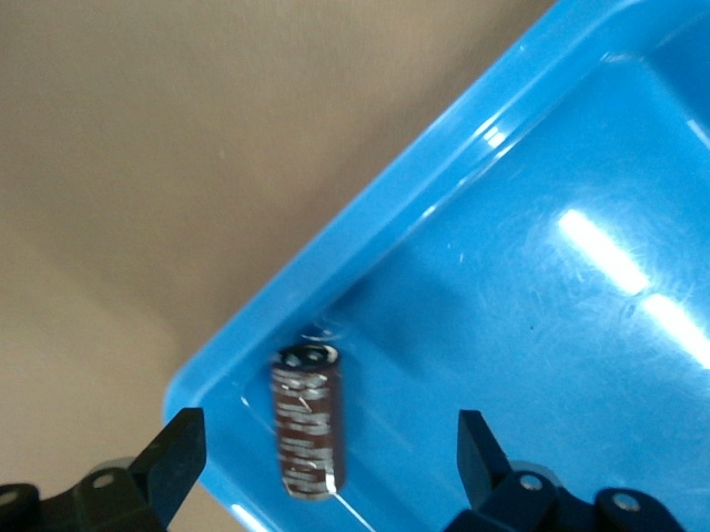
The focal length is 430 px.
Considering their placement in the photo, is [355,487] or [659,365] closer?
[659,365]

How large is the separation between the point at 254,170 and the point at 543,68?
0.113 m

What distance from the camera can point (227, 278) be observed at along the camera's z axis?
0.194 metres

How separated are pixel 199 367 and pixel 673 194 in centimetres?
19.0

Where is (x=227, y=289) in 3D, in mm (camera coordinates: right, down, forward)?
(-59, 9, 195)

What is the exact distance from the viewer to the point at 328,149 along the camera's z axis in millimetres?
172

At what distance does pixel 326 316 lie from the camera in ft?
0.611

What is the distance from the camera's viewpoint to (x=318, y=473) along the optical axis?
180 millimetres

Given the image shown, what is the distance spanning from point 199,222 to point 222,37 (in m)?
0.076

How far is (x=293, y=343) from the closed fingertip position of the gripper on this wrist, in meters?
0.043

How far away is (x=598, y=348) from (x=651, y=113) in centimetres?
9.0

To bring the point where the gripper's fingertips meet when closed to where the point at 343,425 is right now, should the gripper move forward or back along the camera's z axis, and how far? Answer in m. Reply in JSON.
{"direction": "forward", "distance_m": 0.025}

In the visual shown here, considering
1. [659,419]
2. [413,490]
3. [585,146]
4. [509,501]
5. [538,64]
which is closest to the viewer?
[509,501]

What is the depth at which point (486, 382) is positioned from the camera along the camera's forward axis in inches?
7.21

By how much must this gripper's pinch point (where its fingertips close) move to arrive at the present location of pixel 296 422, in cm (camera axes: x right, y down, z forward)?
(-1.5, 0.0, 1.0)

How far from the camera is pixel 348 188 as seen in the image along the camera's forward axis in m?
0.174

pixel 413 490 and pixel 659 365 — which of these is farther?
pixel 413 490

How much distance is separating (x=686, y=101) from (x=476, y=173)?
0.237ft

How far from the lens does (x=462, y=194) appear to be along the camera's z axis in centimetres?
16.4

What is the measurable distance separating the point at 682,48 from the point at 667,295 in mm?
86

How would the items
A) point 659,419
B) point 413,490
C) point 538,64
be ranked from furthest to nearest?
point 413,490 → point 659,419 → point 538,64

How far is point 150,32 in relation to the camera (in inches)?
6.80

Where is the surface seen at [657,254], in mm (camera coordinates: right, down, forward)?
(112, -6, 160)

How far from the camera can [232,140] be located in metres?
0.178

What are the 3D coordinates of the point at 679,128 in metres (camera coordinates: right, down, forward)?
(0.112, -0.050, 0.148)

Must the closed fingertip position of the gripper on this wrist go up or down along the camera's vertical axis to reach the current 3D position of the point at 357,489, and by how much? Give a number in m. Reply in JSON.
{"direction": "down", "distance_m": 0.043}
